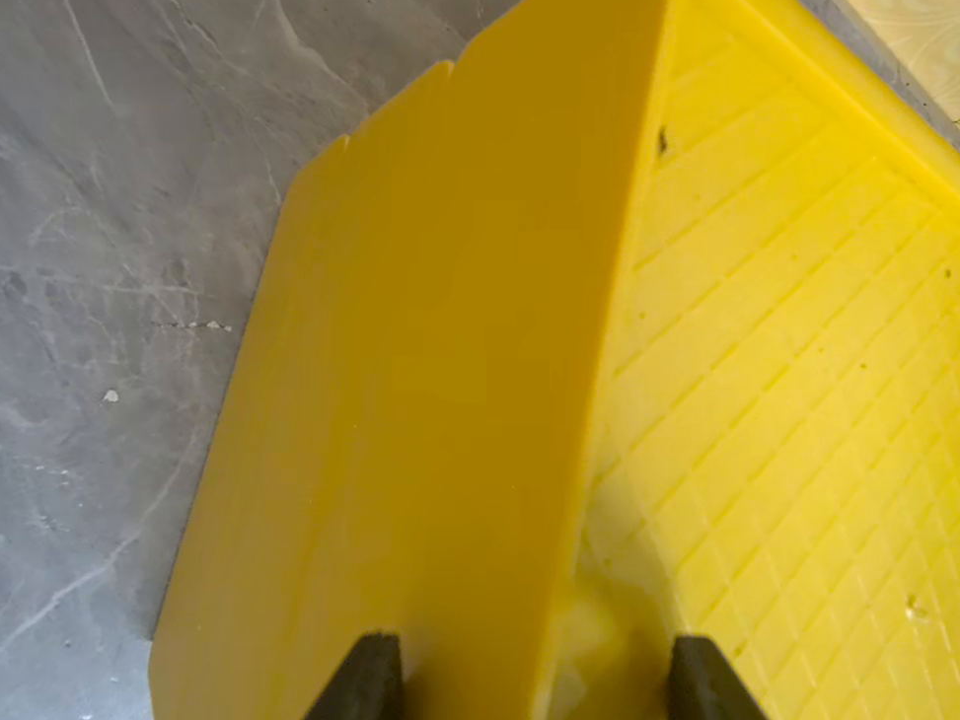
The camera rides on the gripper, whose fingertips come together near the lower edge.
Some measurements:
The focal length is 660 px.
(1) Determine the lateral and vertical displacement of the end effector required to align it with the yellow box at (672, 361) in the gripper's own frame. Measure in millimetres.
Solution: 22 to the right and 36 up
